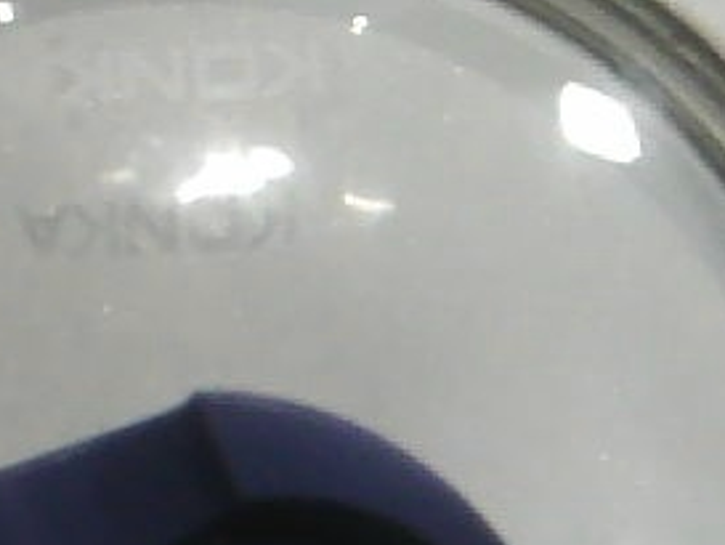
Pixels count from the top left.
depth at point [200, 198]: 16 cm
depth at point [96, 89]: 16 cm
depth at point [606, 251]: 17 cm
